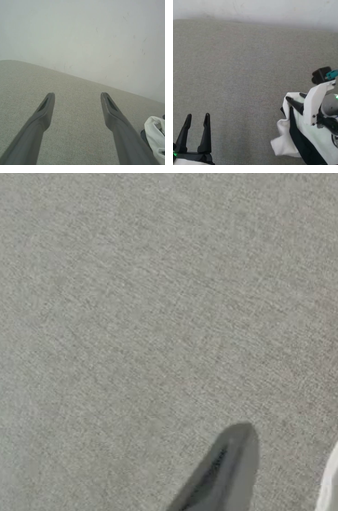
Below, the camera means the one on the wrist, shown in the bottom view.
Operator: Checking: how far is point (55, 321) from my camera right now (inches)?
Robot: around 11.8in
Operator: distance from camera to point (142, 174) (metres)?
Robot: around 0.296m
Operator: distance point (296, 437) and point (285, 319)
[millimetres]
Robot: around 47mm
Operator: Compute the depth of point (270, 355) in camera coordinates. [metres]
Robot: around 0.209m
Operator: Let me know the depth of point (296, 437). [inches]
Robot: around 7.5in
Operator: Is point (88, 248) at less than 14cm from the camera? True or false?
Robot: false
